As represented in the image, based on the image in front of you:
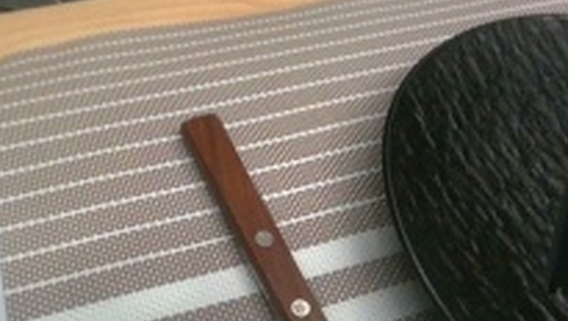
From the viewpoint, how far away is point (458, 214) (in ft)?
0.718

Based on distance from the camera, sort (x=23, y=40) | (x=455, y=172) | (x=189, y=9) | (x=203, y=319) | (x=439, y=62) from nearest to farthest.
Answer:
(x=203, y=319), (x=455, y=172), (x=439, y=62), (x=23, y=40), (x=189, y=9)

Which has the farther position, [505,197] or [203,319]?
[505,197]

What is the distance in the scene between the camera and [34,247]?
0.204 meters

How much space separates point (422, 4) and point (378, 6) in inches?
0.94

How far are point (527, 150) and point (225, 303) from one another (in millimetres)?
132

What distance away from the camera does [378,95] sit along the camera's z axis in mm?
274

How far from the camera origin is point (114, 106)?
252mm

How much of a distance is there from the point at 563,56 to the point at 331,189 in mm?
123

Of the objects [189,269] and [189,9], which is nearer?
[189,269]

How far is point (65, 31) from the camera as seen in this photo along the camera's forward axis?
30.4 centimetres

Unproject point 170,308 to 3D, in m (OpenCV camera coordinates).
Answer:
(-0.038, 0.049, 0.197)

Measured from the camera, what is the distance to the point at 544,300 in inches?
8.12

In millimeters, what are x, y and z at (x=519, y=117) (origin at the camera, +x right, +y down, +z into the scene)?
(93, -17, 256)

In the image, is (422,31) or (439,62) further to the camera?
(422,31)

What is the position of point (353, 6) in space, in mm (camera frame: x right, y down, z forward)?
(36, -83, 331)

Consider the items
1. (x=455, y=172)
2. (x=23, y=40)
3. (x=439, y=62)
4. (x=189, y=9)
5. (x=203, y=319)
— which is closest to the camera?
(x=203, y=319)

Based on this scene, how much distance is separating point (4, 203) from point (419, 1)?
0.789ft

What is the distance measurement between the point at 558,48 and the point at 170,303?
0.656 feet

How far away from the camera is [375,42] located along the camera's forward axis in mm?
301

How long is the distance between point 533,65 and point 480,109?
3.9 centimetres

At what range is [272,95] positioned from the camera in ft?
0.876

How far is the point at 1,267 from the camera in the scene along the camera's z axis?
197 millimetres
